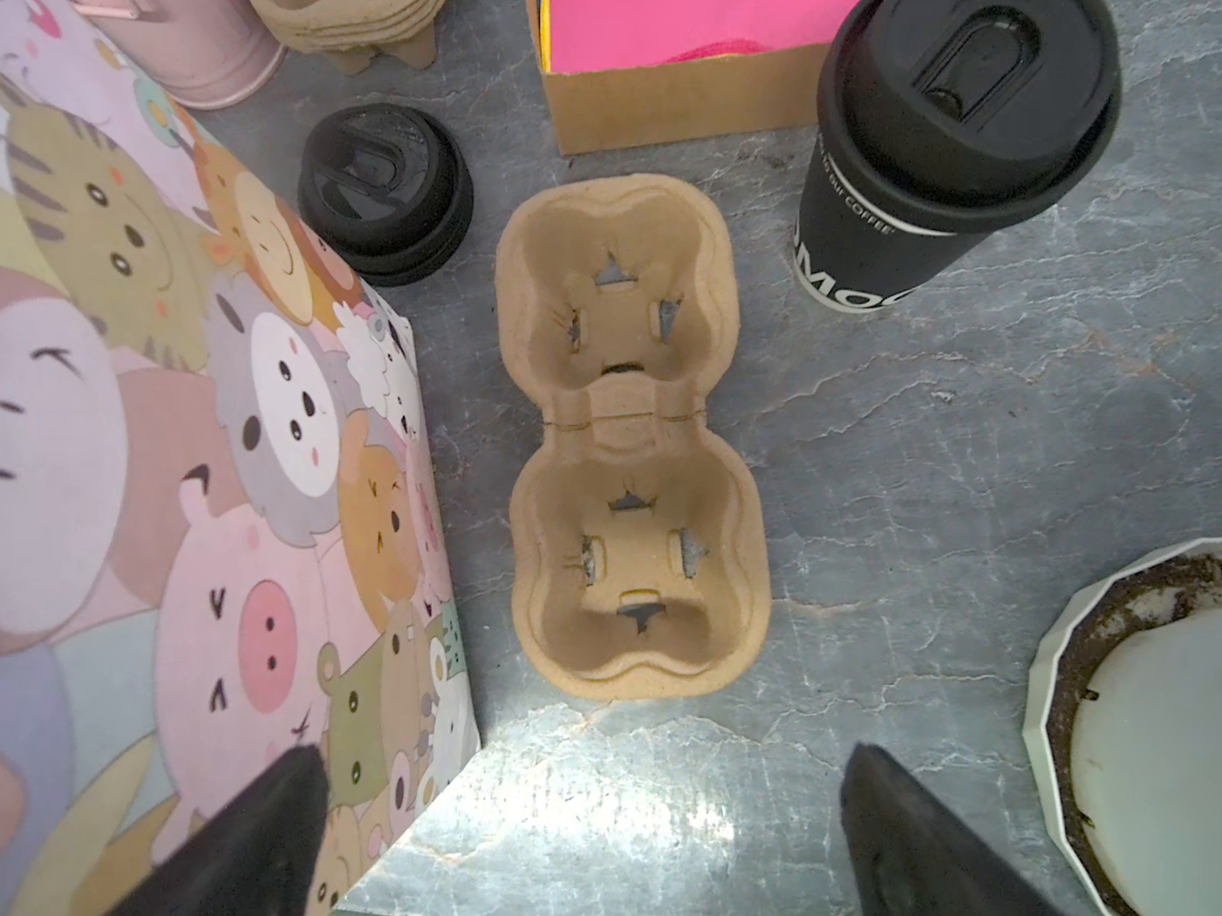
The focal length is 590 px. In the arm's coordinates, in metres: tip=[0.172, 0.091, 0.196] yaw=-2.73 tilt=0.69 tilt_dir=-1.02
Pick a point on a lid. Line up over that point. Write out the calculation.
Lid: at (983, 62)
Going straight down, the gripper lands at: (623, 668)
Gap right in the picture ≈ 0.116 m
Gap up in the picture ≈ 0.176 m
Picture right, in the arm's axes = (cos(yaw), sin(yaw)) = (cos(-2.73), sin(-2.73)) = (-0.916, -0.400)
Picture up, in the arm's axes = (-sin(yaw), cos(yaw)) = (0.400, -0.916)
Move = gap right × picture right + gap up × picture up = 0.116 × (-0.916, -0.400) + 0.176 × (0.400, -0.916) = (-0.036, -0.208) m
New position = tip + move = (0.172, 0.091) + (-0.036, -0.208) = (0.136, -0.117) m
Length of the move = √((-0.036)² + (-0.208)²) = 0.211 m
Already lined up (within 0.02 m)? 0.211 ≥ 0.02, so no
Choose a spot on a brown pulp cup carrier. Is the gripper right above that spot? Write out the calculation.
Brown pulp cup carrier: at (634, 505)
Going straight down, the gripper lands at: (623, 668)
Gap right in the picture ≈ 0.004 m
Gap up in the picture ≈ 0.067 m
Picture right, in the arm's axes = (cos(yaw), sin(yaw)) = (cos(-2.73), sin(-2.73)) = (-0.916, -0.400)
Picture up, in the arm's axes = (-sin(yaw), cos(yaw)) = (0.400, -0.916)
Move = gap right × picture right + gap up × picture up = 0.004 × (-0.916, -0.400) + 0.067 × (0.400, -0.916) = (0.023, -0.063) m
New position = tip + move = (0.172, 0.091) + (0.023, -0.063) = (0.195, 0.028) m
Length of the move = √(0.023² + (-0.063)²) = 0.067 m
Lined up (within 0.02 m)? 0.067 ≥ 0.02, so no
